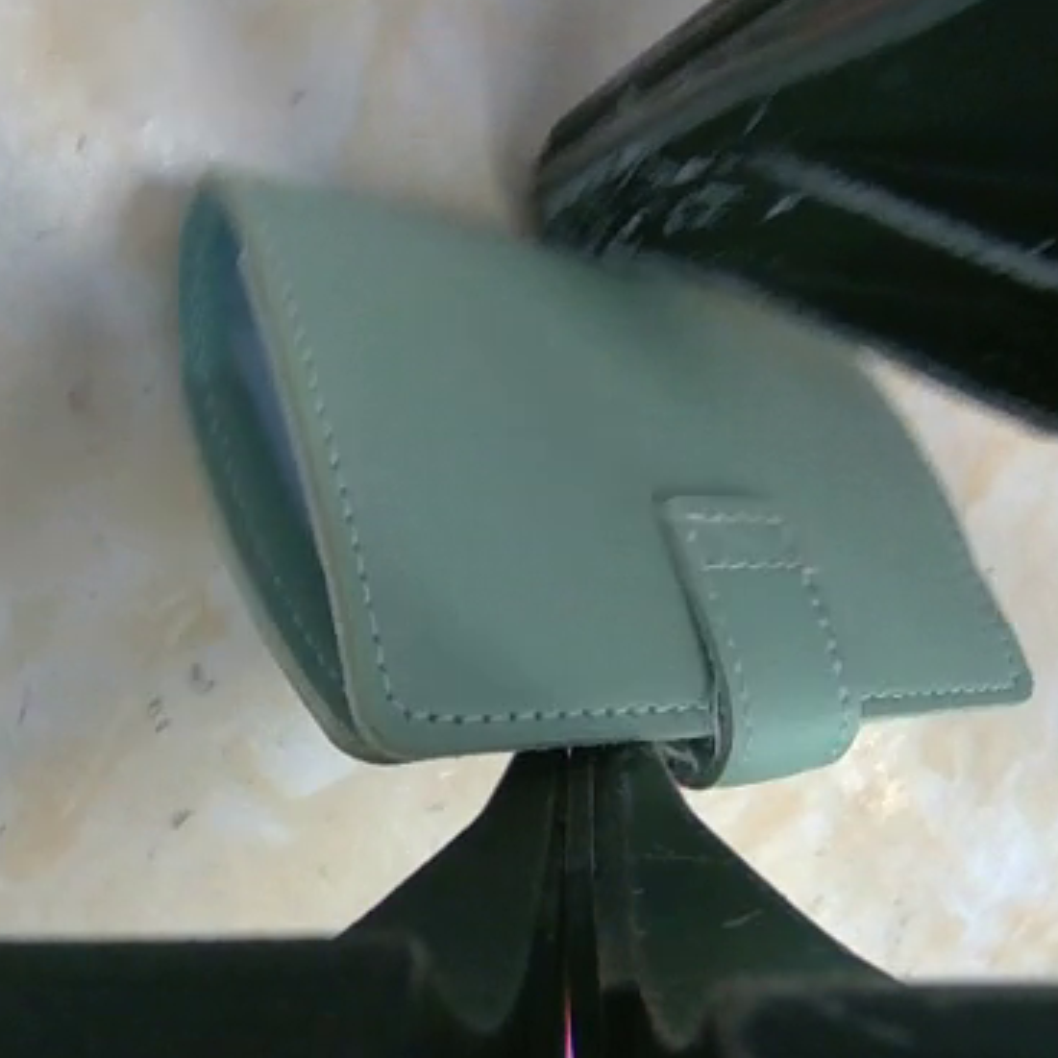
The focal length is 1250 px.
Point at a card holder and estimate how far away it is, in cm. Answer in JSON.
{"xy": [592, 531], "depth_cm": 13.4}
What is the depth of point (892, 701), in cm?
14.6
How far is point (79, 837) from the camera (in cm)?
15.7
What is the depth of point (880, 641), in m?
0.149
